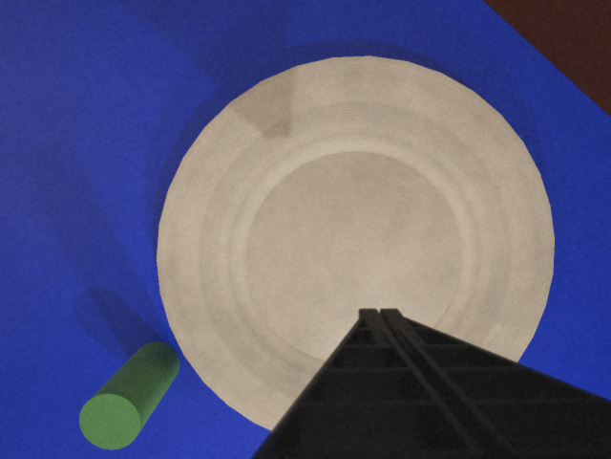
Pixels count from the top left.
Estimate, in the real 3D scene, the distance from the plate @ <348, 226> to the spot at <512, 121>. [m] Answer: Approximately 0.131 m.
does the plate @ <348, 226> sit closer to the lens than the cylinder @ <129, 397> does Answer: No
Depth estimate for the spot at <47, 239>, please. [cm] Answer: It's about 23.4 cm away.
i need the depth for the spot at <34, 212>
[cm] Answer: The spot at <34, 212> sits about 23.1 cm away.
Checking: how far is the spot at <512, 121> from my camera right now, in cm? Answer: Close to 22.9 cm.
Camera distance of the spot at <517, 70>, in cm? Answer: About 22.5 cm.
